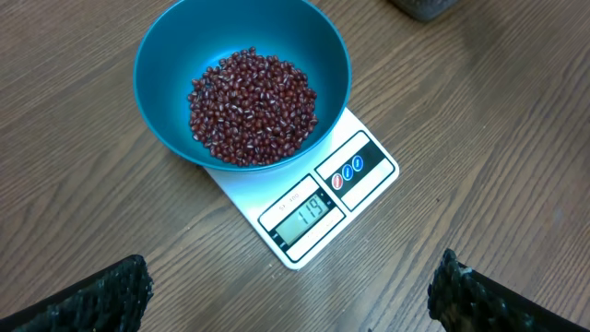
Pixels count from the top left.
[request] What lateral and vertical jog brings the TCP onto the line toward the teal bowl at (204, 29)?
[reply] 85 millimeters to the left / 66 millimeters up
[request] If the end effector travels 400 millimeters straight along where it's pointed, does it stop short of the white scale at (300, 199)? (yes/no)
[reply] No
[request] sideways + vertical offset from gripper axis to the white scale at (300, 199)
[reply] 4 millimeters to the right / 83 millimeters down
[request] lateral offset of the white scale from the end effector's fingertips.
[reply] 4 millimeters to the right
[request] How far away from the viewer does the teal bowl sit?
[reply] 274 millimeters
